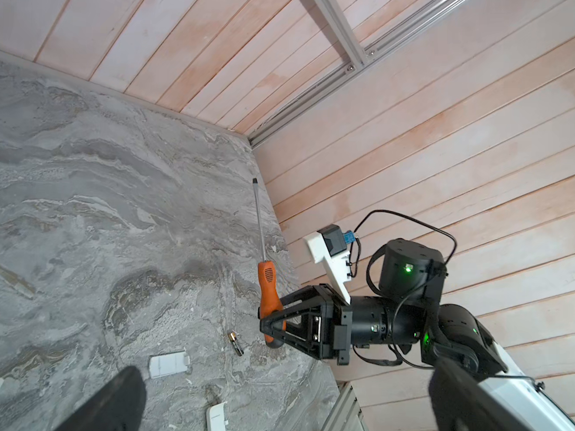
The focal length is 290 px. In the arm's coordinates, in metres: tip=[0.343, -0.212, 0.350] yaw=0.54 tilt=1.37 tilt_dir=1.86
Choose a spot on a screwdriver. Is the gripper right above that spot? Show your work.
Screwdriver: pixel (267, 278)
Going straight down, the gripper lands: below the picture
Gap right in the picture ≈ 0.157 m
Gap up in the picture ≈ 0.176 m
Picture right, in the arm's axes = (cos(yaw), sin(yaw)) = (cos(0.54), sin(0.54)) = (0.858, 0.514)
Picture up, in the arm's axes = (-sin(yaw), cos(yaw)) = (-0.514, 0.858)
Move = gap right · picture right + gap up · picture up = 0.157 · (0.858, 0.514) + 0.176 · (-0.514, 0.858) = (0.044, 0.232) m
New position = tip + move = (0.343, -0.212) + (0.044, 0.232) = (0.387, 0.020) m
Length of the move = √(0.044² + 0.232²) = 0.236 m
Lined up (within 0.02 m)? 0.236 ≥ 0.02, so no
